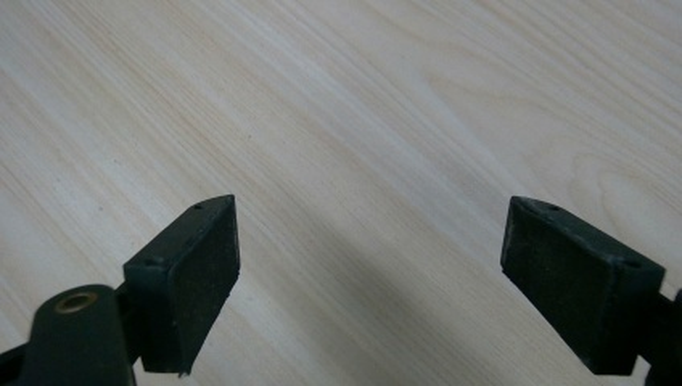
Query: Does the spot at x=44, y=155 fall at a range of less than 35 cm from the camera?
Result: Yes.
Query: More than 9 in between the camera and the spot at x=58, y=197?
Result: No.
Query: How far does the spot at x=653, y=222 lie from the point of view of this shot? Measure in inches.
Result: I'd say 5.9 in.
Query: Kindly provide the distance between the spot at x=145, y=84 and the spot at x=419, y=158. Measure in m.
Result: 0.131 m
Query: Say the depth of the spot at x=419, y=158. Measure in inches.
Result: About 6.1 in from the camera.
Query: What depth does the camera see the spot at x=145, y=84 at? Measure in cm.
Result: Roughly 16.2 cm.
